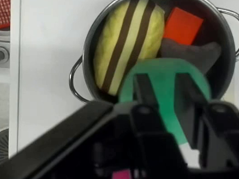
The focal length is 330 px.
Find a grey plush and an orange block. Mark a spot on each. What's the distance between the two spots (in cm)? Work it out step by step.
Grey plush: at (192, 53), depth ≈ 27.0 cm
Orange block: at (183, 26), depth ≈ 29.1 cm
Offset in the image plane ≈ 2.4 cm
Depth offset = 29.1 - 27.0 = 2.1 cm
Distance = √(offset in the image plane² + depth offset²) = √(2.4² + 2.1²) = 3.2 cm
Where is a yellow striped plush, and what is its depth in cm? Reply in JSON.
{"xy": [131, 44], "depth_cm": 26.8}
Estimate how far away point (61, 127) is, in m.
0.116
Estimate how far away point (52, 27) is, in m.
0.316
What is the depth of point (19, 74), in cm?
33.0
